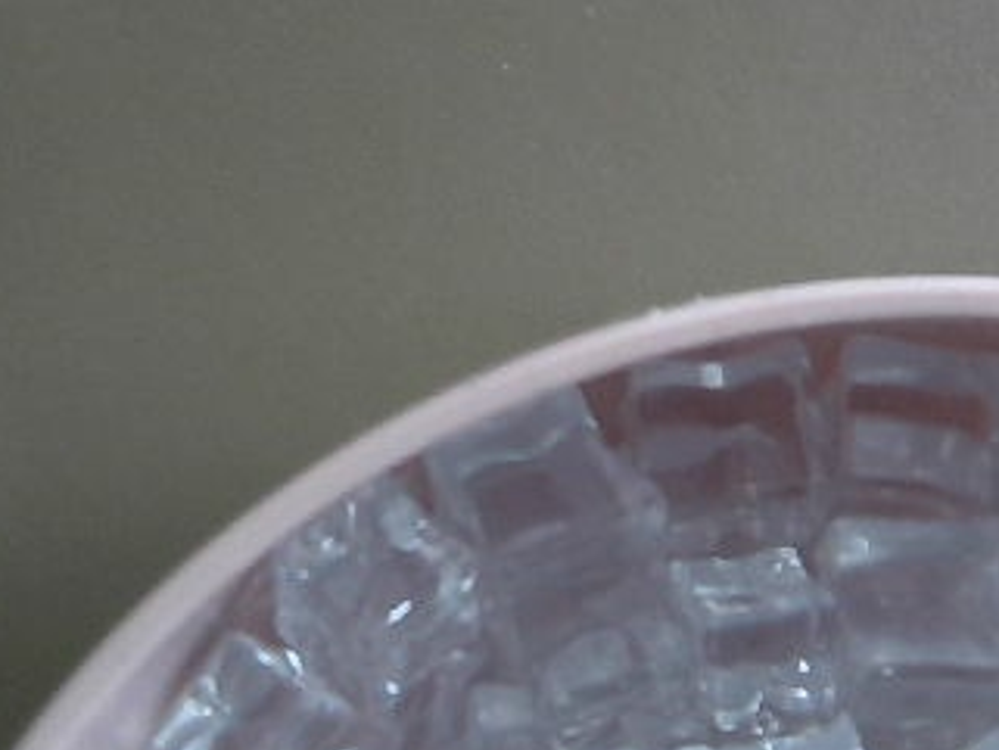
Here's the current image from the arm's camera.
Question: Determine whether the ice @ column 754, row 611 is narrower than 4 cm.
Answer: Yes.

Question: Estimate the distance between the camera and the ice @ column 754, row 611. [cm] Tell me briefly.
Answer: 17.8 cm or so.

